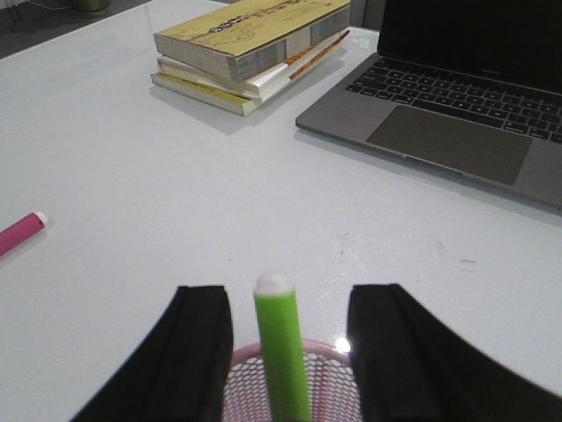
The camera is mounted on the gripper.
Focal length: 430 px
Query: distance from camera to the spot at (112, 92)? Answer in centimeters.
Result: roughly 55.3 cm
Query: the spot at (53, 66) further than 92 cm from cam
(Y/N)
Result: N
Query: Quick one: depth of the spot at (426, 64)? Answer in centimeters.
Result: roughly 56.1 cm
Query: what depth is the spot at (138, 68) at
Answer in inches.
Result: roughly 23.8 in
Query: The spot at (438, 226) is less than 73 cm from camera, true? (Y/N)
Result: Y
